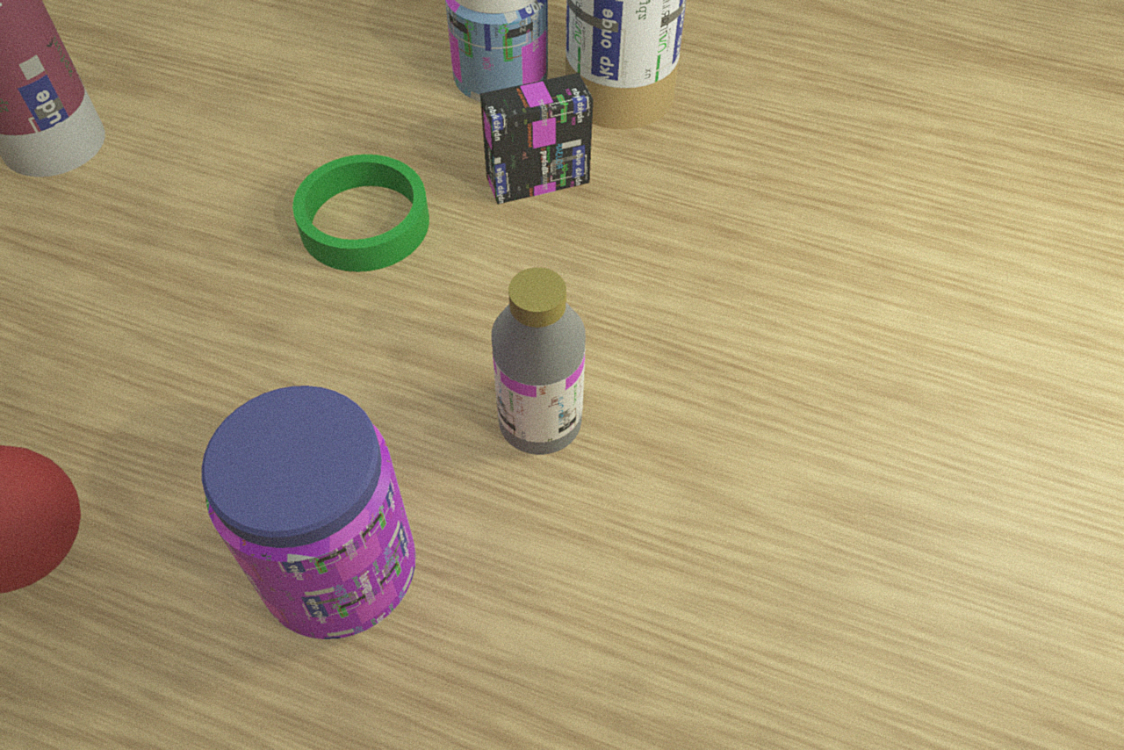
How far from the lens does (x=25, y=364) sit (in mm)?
620

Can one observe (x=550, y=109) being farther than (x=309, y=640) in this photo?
Yes

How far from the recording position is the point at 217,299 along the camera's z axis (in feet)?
2.141

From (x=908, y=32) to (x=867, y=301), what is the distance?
12.35 inches

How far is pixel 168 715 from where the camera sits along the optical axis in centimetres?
49.4

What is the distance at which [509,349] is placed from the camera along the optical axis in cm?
51.3

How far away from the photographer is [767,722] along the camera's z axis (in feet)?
1.622

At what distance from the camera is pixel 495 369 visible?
538 mm

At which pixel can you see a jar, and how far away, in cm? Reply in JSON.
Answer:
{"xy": [311, 509], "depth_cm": 42.2}

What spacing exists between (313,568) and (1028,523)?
404 mm

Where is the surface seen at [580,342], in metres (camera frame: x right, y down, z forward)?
(0.010, -0.018, 0.521)

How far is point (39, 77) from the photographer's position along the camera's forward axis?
0.663 meters

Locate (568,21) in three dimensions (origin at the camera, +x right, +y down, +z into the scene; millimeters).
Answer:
(5, -262, 711)

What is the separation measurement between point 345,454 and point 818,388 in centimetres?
31.7

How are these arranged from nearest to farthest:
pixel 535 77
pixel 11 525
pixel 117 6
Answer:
1. pixel 11 525
2. pixel 535 77
3. pixel 117 6

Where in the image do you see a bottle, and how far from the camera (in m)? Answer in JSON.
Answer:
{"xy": [538, 364], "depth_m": 0.511}

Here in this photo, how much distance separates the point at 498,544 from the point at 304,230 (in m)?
0.263

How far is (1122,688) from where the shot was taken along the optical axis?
1.660 ft

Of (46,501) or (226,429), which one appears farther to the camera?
(46,501)
